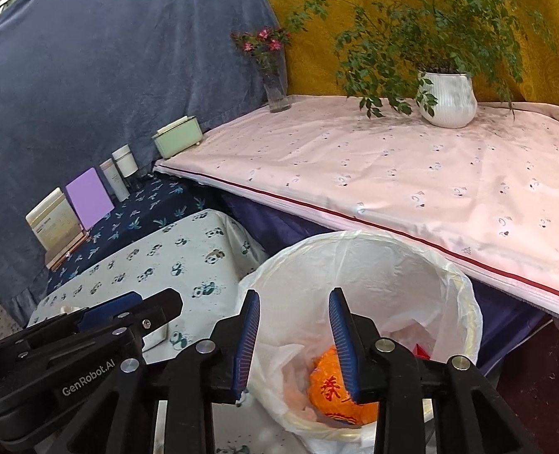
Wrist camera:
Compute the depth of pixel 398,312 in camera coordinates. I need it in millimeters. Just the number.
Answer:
341
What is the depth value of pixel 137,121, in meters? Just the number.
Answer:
0.900
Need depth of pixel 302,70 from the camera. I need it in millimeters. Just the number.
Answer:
1001
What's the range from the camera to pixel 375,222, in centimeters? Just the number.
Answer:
30.6
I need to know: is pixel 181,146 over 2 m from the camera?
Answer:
no
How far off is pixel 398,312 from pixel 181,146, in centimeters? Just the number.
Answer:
91.0
